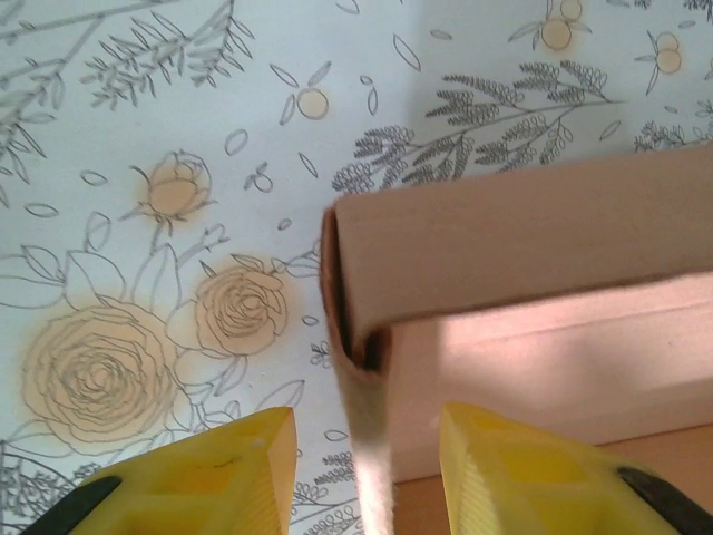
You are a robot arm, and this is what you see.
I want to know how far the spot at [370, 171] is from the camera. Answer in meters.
0.135 meters.

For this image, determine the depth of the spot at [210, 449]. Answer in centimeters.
7.2 centimeters.

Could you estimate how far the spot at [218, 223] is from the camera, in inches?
5.0 inches.

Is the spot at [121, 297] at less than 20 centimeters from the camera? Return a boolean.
True

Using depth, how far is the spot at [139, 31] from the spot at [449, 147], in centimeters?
9.7 centimeters.

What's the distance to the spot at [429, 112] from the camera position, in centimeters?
13.9 centimeters.

